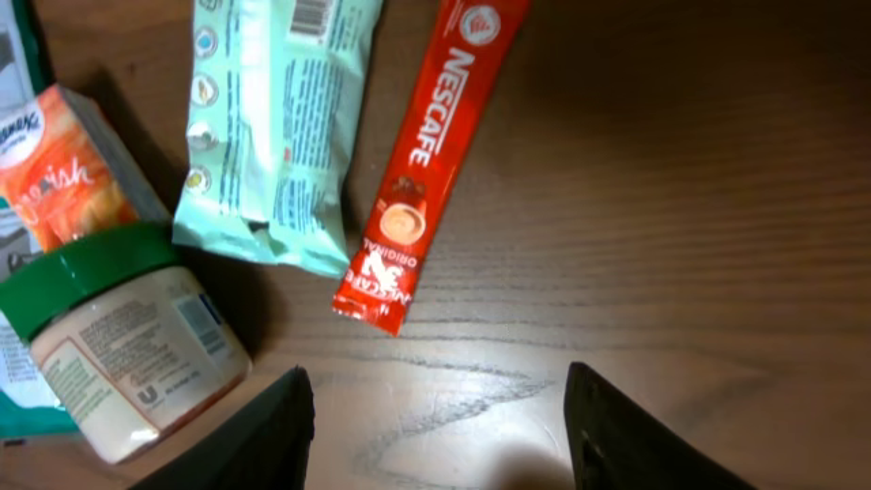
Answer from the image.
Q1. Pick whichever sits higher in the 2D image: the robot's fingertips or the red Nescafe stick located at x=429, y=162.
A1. The red Nescafe stick located at x=429, y=162.

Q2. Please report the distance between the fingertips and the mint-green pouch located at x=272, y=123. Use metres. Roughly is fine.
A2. About 0.13 metres.

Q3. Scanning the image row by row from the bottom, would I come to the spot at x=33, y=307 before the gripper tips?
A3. Nope.

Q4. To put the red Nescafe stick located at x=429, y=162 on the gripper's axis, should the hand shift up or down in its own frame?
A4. Up.

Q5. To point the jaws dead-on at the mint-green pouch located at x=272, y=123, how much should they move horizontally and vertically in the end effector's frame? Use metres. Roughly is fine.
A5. Left 0.06 metres / up 0.04 metres.

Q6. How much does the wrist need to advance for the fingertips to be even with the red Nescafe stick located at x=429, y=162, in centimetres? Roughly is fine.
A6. About 11 centimetres.

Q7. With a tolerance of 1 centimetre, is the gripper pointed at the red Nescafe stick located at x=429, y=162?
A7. Nope.

